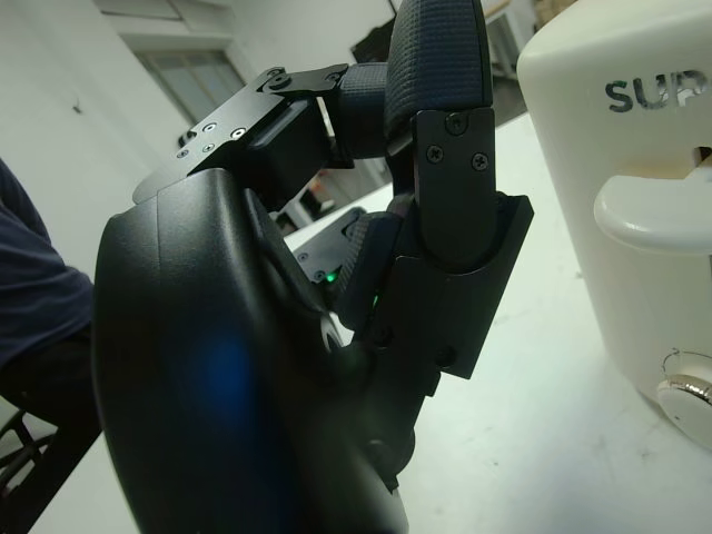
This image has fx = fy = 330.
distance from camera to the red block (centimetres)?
I don't see a red block.
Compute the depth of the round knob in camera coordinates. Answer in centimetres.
I'd estimate 10.0 cm.
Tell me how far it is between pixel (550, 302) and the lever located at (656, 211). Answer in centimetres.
Somewhere around 17.9 cm.
